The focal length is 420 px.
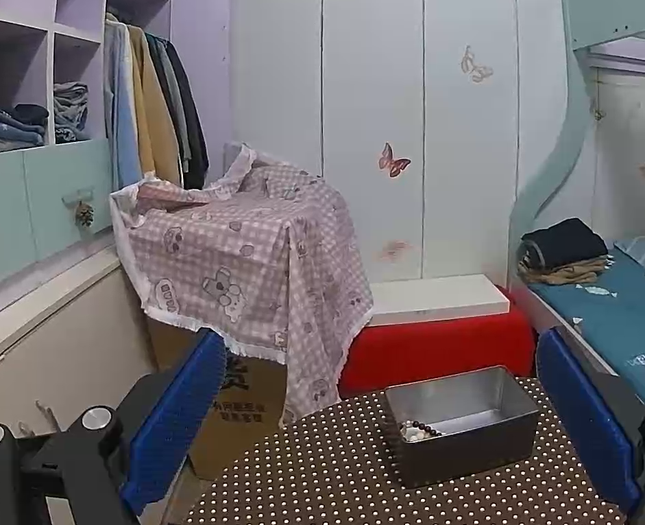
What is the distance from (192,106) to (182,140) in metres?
0.160

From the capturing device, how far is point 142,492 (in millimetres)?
73

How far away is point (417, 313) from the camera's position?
148.4 centimetres

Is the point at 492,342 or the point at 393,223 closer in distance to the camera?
the point at 492,342

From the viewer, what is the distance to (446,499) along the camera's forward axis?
0.357 metres

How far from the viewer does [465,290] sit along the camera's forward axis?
1601mm

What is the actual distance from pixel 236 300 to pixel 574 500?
0.803 meters

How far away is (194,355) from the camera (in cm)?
10.8

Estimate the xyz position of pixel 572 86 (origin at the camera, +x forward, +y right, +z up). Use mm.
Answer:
(1442, 1034, 727)

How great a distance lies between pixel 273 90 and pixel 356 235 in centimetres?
65.5

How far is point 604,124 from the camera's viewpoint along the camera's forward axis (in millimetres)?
1496

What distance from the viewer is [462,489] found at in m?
0.365

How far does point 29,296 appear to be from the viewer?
0.752 m

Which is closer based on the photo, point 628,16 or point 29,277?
point 29,277

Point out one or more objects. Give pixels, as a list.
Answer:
- grey metal tin [462,427]

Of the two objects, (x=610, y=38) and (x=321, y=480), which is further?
(x=610, y=38)

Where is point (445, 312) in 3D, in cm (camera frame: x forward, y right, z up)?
(148.3, 43.7, -18.5)

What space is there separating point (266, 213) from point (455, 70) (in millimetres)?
1016
